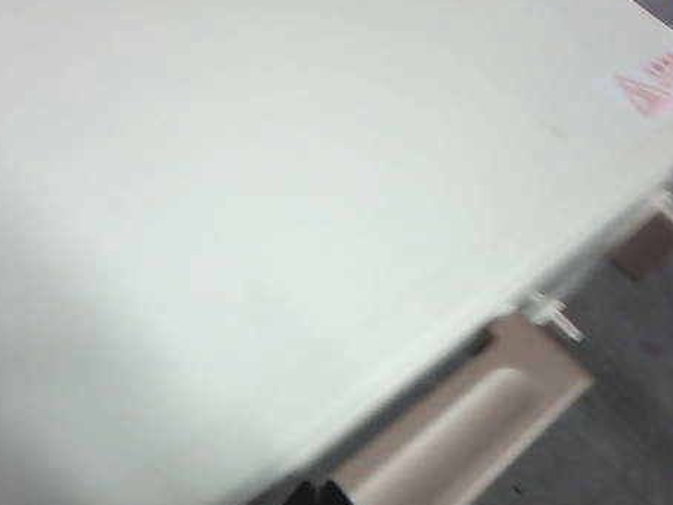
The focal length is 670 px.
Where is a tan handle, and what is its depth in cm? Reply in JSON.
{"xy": [434, 459], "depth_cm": 13.9}
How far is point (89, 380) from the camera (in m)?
0.12
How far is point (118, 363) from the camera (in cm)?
12.6
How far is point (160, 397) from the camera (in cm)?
12.4
